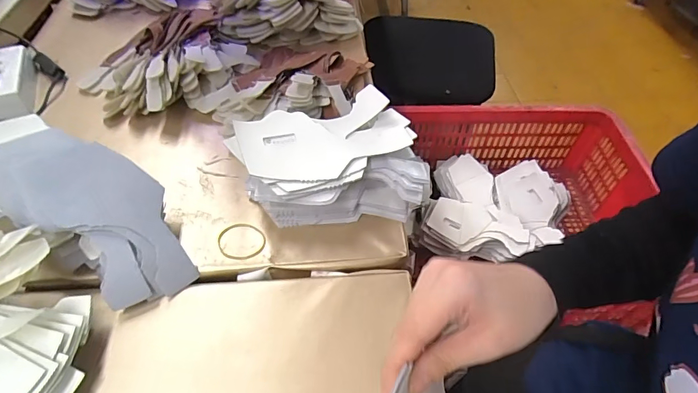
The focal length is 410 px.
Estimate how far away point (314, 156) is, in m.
0.416
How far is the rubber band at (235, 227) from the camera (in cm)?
42.9
